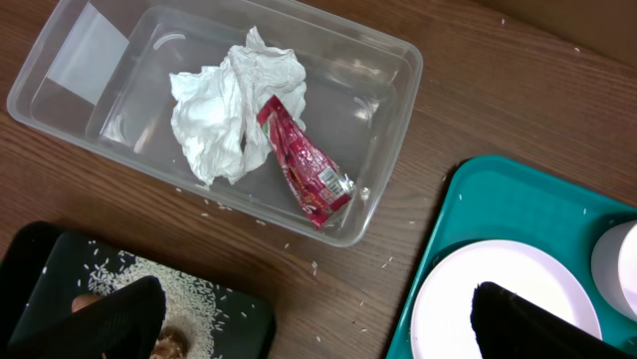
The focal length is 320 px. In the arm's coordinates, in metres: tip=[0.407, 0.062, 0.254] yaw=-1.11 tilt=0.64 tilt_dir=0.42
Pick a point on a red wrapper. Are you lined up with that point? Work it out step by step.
Red wrapper: pixel (303, 164)
Going straight down, the gripper lands at: (312, 256)
Offset right in the image ≈ -0.011 m
Offset up in the image ≈ 0.095 m
Image right, in the arm's axes = (cos(yaw), sin(yaw)) = (cos(-1.11), sin(-1.11)) = (0.445, -0.896)
Image up, in the arm's axes = (-sin(yaw), cos(yaw)) = (0.896, 0.445)
Move = offset right * image right + offset up * image up = -0.011 * (0.445, -0.896) + 0.095 * (0.896, 0.445) = (0.080, 0.052) m
Target = tip + move = (0.407, 0.062) + (0.080, 0.052) = (0.487, 0.114) m
Distance to move = sqrt(0.080^2 + 0.052^2) = 0.095 m
Lined up (within 0.02 m)? 0.095 >= 0.02, so no
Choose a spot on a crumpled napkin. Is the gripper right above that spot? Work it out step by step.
Crumpled napkin: pixel (224, 114)
Going straight down, the gripper lands at: (312, 256)
Offset right in the image ≈ -0.097 m
Offset up in the image ≈ 0.150 m
Image right, in the arm's axes = (cos(yaw), sin(yaw)) = (cos(-1.11), sin(-1.11)) = (0.445, -0.896)
Image up, in the arm's axes = (-sin(yaw), cos(yaw)) = (0.896, 0.445)
Move = offset right * image right + offset up * image up = -0.097 * (0.445, -0.896) + 0.150 * (0.896, 0.445) = (0.091, 0.154) m
Target = tip + move = (0.407, 0.062) + (0.091, 0.154) = (0.498, 0.216) m
Distance to move = sqrt(0.091^2 + 0.154^2) = 0.179 m
Lined up (within 0.02 m)? 0.179 >= 0.02, so no
